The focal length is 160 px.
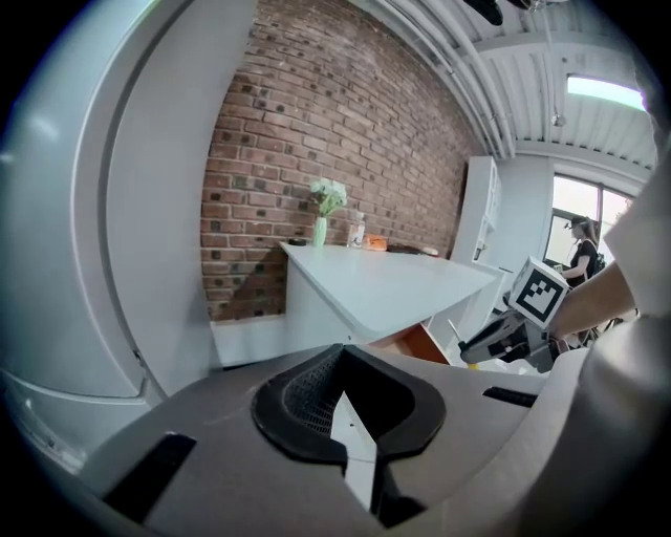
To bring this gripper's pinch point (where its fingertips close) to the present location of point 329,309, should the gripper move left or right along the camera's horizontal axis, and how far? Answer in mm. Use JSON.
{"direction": "left", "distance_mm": 29}

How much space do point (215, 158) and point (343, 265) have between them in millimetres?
635

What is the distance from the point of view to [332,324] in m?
0.318

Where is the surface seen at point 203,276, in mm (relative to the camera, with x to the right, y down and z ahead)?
(-578, 37, 557)

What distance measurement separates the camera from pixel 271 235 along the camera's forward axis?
0.663 m

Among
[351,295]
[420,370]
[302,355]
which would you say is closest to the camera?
[420,370]

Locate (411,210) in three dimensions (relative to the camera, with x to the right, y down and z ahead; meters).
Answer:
(0.530, -0.425, 1.084)

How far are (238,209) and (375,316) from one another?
25.42 inches

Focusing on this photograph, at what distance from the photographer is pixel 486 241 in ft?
5.917

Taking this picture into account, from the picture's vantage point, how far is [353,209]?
32.96 inches

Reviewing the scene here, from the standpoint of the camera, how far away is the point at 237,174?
509 mm

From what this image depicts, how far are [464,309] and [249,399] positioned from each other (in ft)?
3.527

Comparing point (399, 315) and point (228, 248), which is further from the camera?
point (228, 248)

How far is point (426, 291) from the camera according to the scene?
1.233 feet

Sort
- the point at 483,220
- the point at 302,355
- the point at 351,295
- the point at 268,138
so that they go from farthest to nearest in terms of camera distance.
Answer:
the point at 483,220, the point at 268,138, the point at 351,295, the point at 302,355

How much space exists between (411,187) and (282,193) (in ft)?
2.913

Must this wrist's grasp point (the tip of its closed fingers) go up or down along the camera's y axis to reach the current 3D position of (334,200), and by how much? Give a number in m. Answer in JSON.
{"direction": "up", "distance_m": 0.338}

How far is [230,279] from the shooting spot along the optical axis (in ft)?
2.047

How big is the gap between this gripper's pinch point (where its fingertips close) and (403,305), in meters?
0.198

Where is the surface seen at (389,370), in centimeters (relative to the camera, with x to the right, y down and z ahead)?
(2.5, 5.2, 7.0)

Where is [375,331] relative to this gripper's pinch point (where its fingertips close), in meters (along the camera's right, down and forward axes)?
(0.038, 0.028, 0.081)

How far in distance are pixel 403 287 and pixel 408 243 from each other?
936 millimetres

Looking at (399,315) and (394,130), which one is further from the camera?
(394,130)

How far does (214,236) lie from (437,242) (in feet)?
5.729

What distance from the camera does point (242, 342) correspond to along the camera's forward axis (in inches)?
28.17

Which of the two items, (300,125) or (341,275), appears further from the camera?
(300,125)

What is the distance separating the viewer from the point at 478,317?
127.8 centimetres
